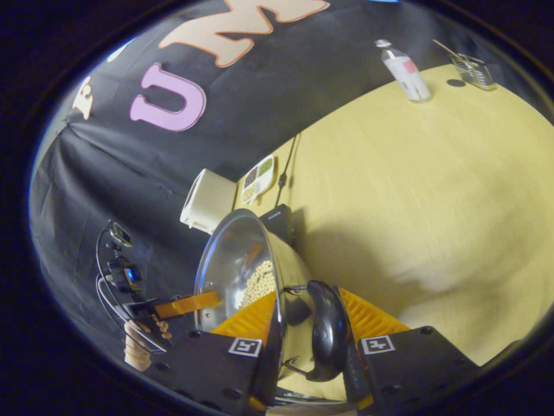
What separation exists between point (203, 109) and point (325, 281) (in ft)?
2.137

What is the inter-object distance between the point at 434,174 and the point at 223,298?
418 mm

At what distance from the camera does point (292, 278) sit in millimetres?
136

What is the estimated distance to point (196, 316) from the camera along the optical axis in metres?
0.252

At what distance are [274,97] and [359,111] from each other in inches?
9.91

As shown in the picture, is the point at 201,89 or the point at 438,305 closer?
the point at 438,305

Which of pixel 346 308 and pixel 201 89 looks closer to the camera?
pixel 346 308

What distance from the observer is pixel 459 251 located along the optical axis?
0.135 metres

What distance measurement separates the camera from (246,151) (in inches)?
26.69

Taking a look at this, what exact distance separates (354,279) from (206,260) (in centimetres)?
25.3

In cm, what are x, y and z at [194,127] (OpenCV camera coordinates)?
(-31.2, -32.8, 57.6)

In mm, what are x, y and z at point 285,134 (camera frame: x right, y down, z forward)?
(21, -287, 596)

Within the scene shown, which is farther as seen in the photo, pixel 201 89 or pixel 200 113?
pixel 200 113

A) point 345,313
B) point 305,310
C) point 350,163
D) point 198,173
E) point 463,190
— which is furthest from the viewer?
point 198,173

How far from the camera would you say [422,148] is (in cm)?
23.0

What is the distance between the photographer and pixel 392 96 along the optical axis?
330mm

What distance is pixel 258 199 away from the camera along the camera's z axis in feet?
1.914

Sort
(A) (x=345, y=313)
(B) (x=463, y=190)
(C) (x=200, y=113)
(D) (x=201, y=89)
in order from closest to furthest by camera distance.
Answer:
(A) (x=345, y=313)
(B) (x=463, y=190)
(D) (x=201, y=89)
(C) (x=200, y=113)

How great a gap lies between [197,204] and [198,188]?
0.071m

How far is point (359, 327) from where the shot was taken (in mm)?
75

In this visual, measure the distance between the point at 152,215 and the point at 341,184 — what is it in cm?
90.2

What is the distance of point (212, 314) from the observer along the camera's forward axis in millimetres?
265

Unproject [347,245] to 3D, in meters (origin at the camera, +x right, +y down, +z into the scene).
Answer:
(0.111, 0.068, 0.276)
